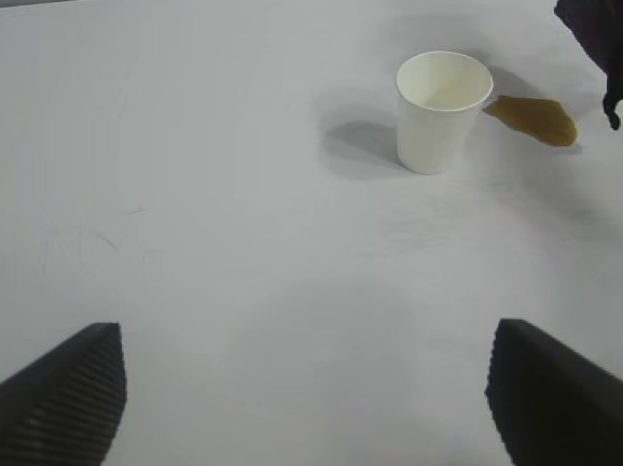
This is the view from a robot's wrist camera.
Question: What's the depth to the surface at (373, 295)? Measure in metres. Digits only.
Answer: 0.428

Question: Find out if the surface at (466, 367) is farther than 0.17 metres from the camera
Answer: yes

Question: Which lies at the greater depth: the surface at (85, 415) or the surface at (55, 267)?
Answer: surface at (55, 267)

